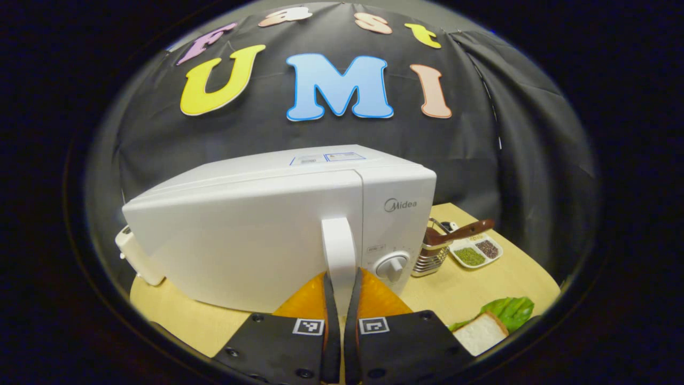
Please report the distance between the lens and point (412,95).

50.9 cm

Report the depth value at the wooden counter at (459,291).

24.2 cm

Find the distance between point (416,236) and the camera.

17.0 cm

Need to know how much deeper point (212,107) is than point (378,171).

21.8 cm

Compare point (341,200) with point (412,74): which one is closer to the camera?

point (341,200)

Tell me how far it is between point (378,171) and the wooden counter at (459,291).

35.2 cm

